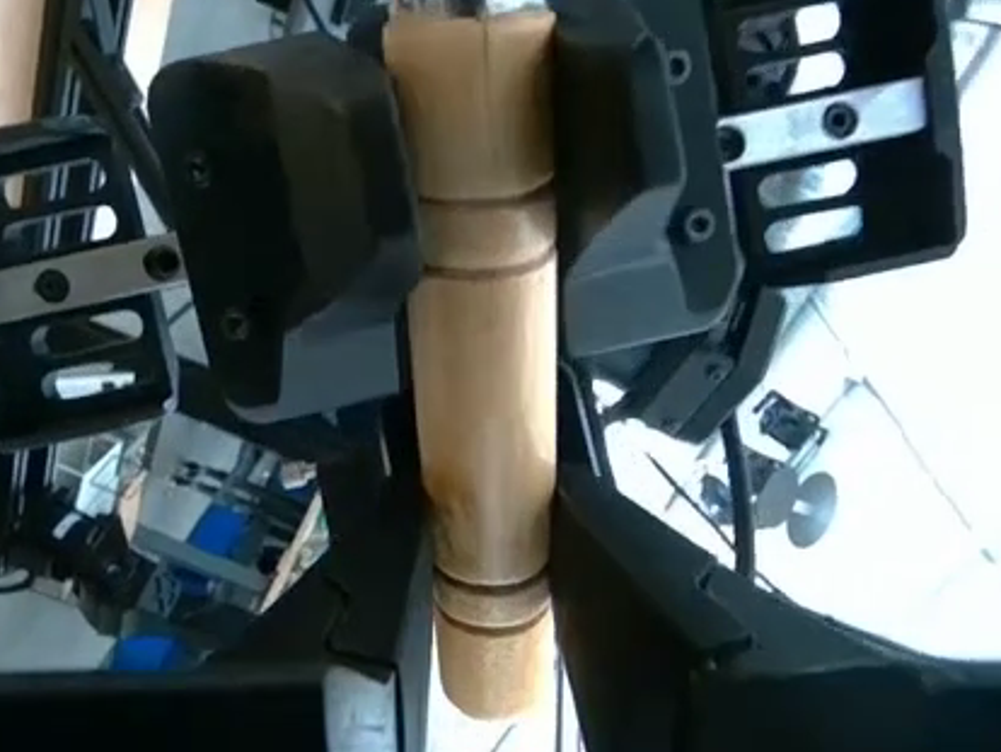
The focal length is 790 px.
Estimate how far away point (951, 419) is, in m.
2.92
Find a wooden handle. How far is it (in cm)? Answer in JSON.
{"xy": [465, 61], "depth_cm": 7.4}
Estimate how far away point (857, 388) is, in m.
3.25
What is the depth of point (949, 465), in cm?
287.8
